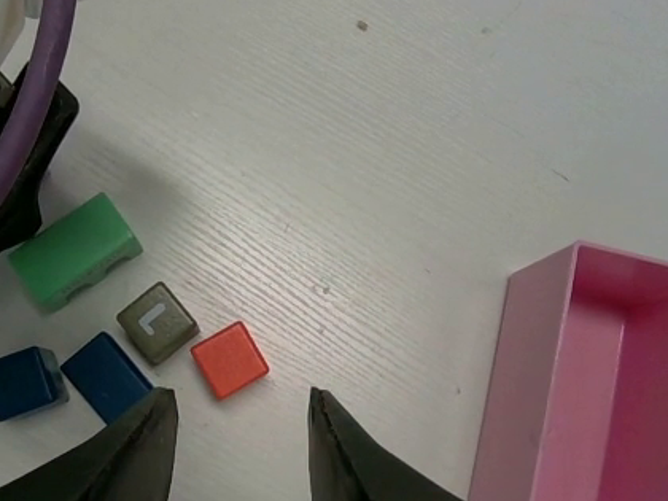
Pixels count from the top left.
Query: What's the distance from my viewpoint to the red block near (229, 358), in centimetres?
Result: 30.8 centimetres
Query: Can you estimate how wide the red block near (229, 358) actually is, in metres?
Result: 0.029 metres
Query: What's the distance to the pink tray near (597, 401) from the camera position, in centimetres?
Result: 34.2 centimetres
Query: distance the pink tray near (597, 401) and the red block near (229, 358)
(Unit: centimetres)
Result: 20.5 centimetres
